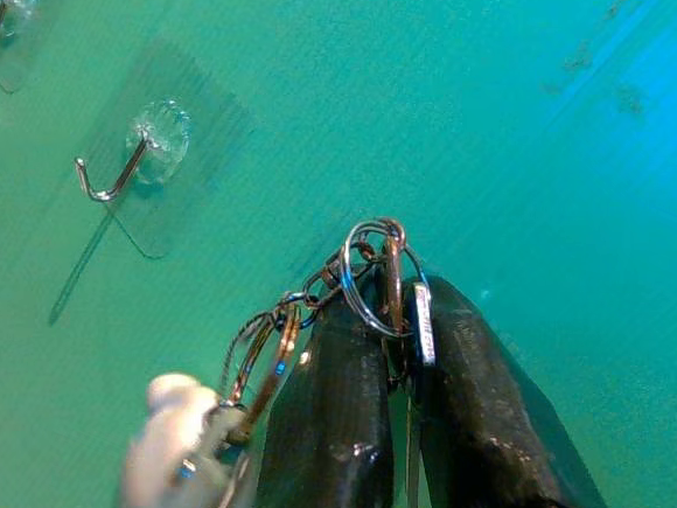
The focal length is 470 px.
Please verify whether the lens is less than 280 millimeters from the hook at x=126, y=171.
yes
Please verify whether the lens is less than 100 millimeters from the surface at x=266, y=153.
no
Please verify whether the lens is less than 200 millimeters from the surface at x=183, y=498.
yes
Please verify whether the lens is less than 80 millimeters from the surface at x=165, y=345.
no
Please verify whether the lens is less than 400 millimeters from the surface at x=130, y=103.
yes
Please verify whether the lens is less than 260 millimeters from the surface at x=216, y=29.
yes
